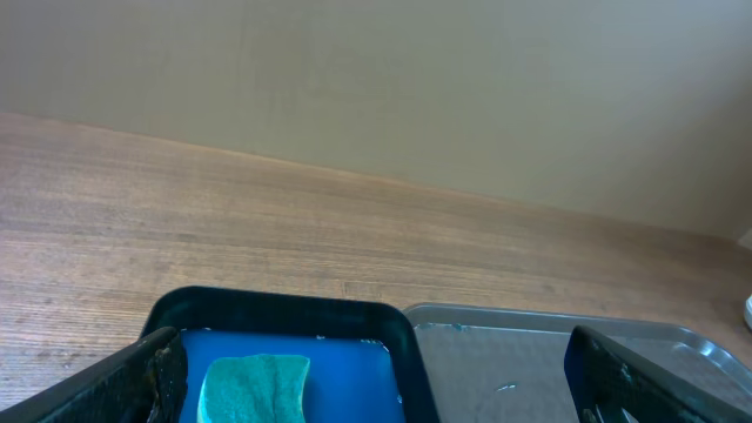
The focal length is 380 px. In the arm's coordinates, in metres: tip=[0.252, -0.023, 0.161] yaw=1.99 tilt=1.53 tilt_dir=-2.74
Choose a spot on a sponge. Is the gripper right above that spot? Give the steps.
Sponge: at (252, 388)
Spot straight below the gripper: below the image
Offset right in the image ≈ -0.039 m
Offset up in the image ≈ 0.083 m
Image right, in the arm's axes = (cos(yaw), sin(yaw)) = (cos(1.99), sin(1.99)) = (-0.407, 0.913)
Image up, in the arm's axes = (-sin(yaw), cos(yaw)) = (-0.913, -0.407)
Move = offset right · image right + offset up · image up = -0.039 · (-0.407, 0.913) + 0.083 · (-0.913, -0.407) = (-0.060, -0.069) m
Target = tip + move = (0.252, -0.023) + (-0.060, -0.069) = (0.192, -0.092) m
Length of the move = √((-0.060)² + (-0.069)²) = 0.091 m
Lined up (within 0.02 m)? 0.091 ≥ 0.02, so no
